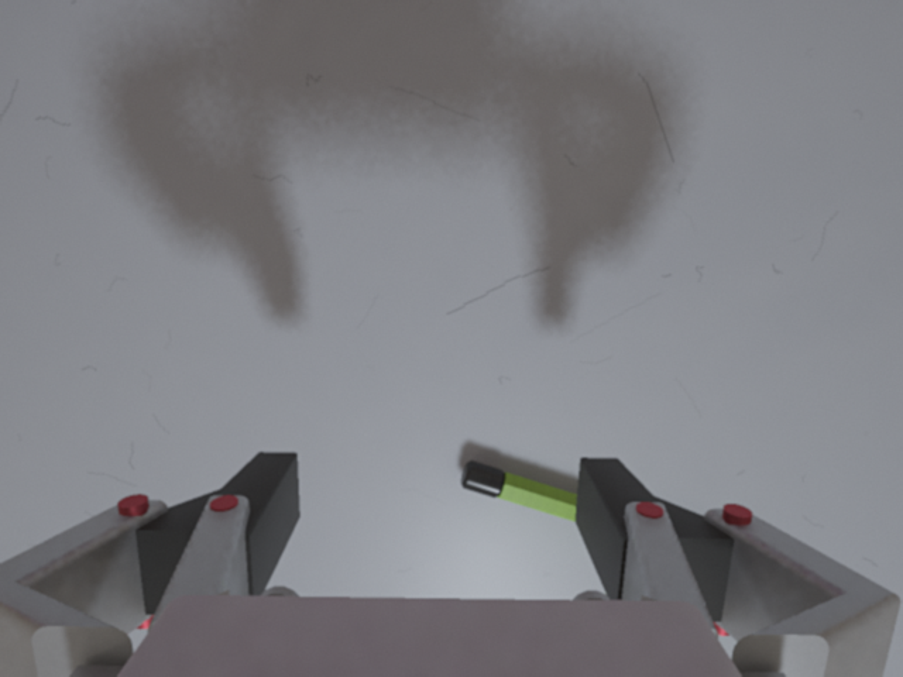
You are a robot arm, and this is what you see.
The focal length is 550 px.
Specify the displacement of the fingertips to the surface at (652, 332), resolved along the gripper's left-right, up-down and forward-back axes. Report lengths in m. right 0.061, up 0.026, forward 0.043
Compute the distance along the gripper's forward axis from the finger tips to the surface at (179, 378). Report lengths in m. Just the number. 0.043
Sideways and up-down adjustment to point the claw at the surface at (179, 378)? Report lengths in m. left 0.075, up 0.012
Fingertips to the surface at (2, 261): how far? Report lengths in m. Just the number. 0.136
